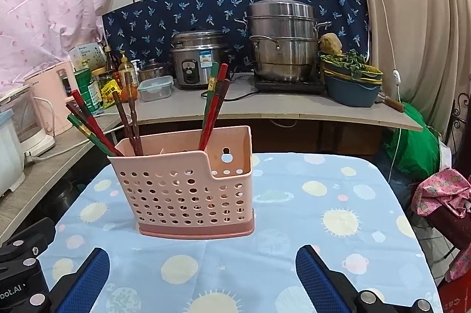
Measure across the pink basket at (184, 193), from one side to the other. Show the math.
True span ≈ 16.0 cm
Edges: (178, 131), (187, 238)
Span in pixels = sqrt((187 - 178)^2 + (238 - 131)^2) = 107 px
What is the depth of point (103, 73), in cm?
97.2
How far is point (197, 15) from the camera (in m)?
0.942
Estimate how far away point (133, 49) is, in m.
1.129
